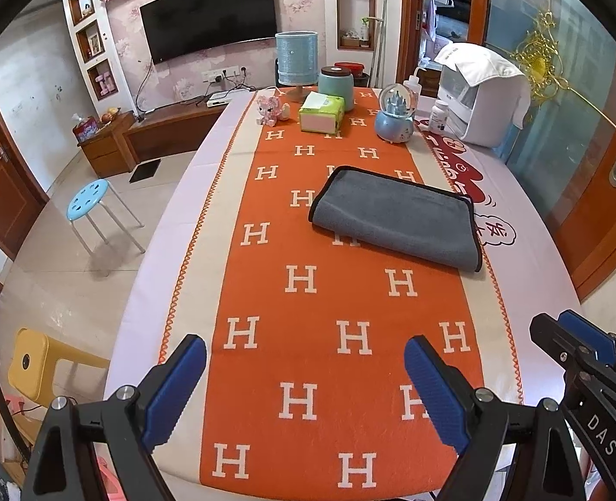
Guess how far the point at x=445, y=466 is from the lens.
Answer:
It's roughly 21.3 cm from the lens.
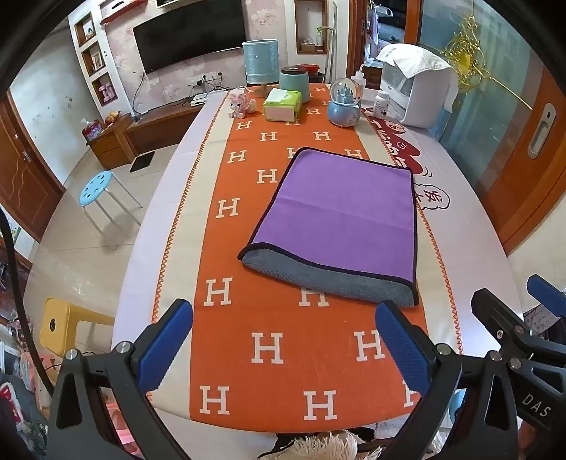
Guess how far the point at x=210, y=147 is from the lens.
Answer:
It's roughly 56.0 cm from the lens.
